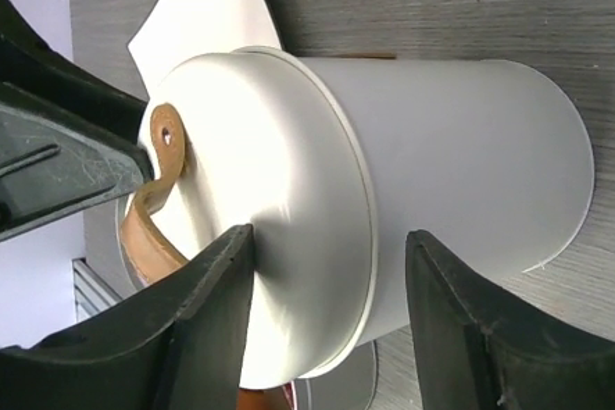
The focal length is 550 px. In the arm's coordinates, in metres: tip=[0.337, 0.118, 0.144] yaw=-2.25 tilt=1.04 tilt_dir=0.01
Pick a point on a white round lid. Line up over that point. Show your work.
White round lid: pixel (274, 156)
Where the gripper would land: (331, 238)
Error right in the image ≈ -0.007 m
Error up in the image ≈ 0.023 m
Image right, in the arm's axes = (cos(yaw), sin(yaw)) = (cos(-2.25), sin(-2.25)) = (-0.628, -0.778)
Image up, in the arm's axes = (-sin(yaw), cos(yaw)) = (0.778, -0.628)
Move = error right × image right + error up × image up = -0.007 × (-0.628, -0.778) + 0.023 × (0.778, -0.628) = (0.022, -0.009) m
New position = tip + move = (0.337, 0.118) + (0.022, -0.009) = (0.359, 0.109) m
Distance to move = √(0.022² + (-0.009)²) = 0.024 m
Lined up before moving (within 0.02 m)? 0.024 ≥ 0.02, so no
